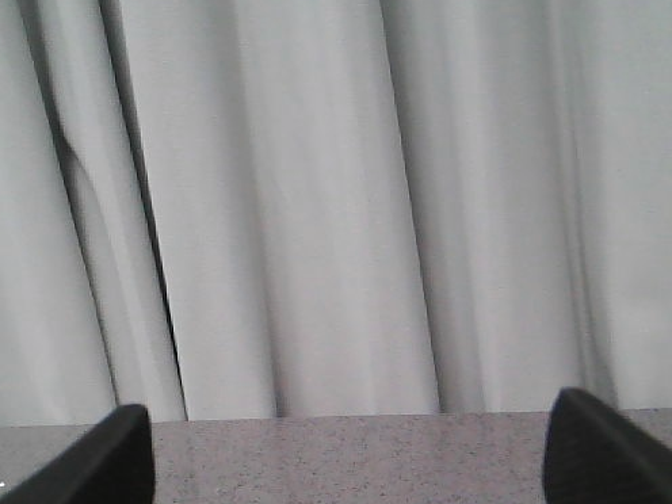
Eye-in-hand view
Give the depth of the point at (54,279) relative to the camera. about 69.5 cm
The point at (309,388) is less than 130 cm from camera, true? yes
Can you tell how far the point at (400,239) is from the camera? about 63.4 cm
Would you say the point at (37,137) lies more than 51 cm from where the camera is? yes
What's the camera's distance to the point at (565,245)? about 62.0 cm
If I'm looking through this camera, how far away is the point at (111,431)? about 10.1 cm
